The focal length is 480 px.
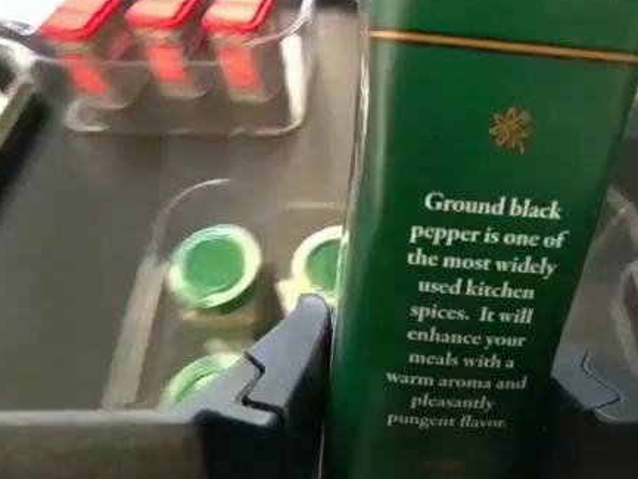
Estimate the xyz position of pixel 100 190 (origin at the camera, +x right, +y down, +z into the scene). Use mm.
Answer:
(-186, -42, 421)

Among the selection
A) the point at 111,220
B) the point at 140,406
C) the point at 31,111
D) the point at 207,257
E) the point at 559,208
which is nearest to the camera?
the point at 559,208

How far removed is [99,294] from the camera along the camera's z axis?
36.6cm

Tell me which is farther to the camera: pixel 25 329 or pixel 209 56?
pixel 209 56

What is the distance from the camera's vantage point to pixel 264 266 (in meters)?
0.244

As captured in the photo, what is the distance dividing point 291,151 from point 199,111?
0.283 feet

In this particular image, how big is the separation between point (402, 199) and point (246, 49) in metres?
0.352

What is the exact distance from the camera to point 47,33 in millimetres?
407

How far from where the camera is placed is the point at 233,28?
39.9cm

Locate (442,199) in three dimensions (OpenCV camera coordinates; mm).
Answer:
(15, -5, 57)

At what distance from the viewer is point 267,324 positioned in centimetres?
25.2

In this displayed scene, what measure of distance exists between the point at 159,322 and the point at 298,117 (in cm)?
21.4

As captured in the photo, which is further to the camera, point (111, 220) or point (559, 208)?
point (111, 220)

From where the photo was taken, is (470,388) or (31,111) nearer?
(470,388)

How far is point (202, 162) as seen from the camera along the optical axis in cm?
42.9

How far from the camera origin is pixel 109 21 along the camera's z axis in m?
0.422

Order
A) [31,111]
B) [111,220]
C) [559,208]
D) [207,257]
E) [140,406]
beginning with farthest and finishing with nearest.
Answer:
[31,111] → [111,220] → [140,406] → [207,257] → [559,208]

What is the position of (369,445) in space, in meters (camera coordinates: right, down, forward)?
(0.007, 0.030, 0.069)

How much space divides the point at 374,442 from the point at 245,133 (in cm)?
40.0

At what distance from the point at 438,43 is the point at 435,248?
0.024 metres

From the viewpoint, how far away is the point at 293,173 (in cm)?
41.4

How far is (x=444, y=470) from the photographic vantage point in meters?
0.069
